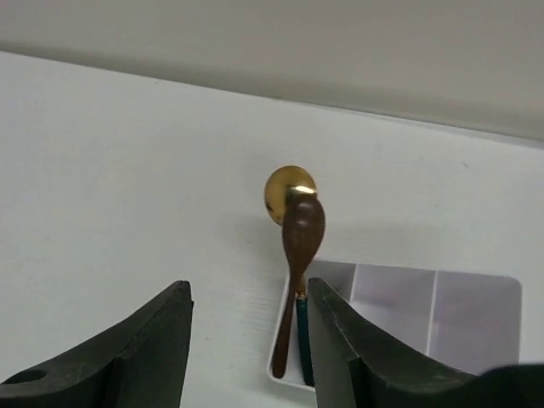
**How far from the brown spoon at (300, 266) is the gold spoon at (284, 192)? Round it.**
6 cm

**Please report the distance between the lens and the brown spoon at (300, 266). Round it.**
33 cm

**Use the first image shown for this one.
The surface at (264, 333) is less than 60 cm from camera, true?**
yes

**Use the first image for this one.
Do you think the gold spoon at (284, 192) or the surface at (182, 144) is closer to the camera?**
the gold spoon at (284, 192)

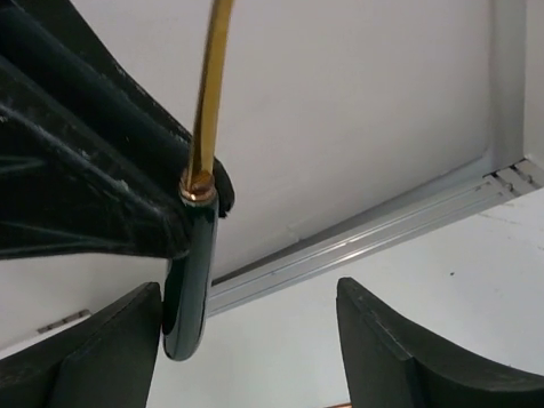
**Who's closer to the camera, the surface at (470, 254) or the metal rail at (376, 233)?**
the surface at (470, 254)

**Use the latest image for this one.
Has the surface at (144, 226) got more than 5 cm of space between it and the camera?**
yes

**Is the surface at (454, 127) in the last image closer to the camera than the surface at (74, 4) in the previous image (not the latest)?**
no

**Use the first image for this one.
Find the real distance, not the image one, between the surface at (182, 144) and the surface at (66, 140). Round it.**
12 cm

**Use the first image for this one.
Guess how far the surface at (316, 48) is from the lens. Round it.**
44 cm

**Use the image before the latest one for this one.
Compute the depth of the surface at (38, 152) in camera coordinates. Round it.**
46 cm

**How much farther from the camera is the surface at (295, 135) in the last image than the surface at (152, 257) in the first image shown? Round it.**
24 cm

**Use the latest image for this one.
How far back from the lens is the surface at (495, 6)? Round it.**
62 cm

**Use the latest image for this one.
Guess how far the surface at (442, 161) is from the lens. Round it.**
77 cm

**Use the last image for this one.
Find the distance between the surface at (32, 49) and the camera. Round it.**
11 cm

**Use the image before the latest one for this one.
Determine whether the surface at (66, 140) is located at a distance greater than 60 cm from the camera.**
no

